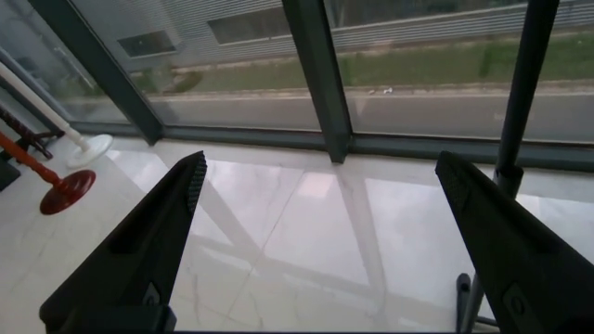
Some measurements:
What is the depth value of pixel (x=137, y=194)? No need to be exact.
2.0 metres

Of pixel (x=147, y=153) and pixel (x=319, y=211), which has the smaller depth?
pixel (x=319, y=211)

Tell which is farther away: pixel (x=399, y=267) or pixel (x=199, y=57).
pixel (x=199, y=57)

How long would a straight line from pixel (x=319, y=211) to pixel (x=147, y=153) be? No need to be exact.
1.6 metres

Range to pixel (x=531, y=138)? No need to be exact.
1.3 metres

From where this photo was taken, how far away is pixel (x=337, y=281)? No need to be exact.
1.2 metres

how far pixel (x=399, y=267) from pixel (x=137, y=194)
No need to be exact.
1.7 metres

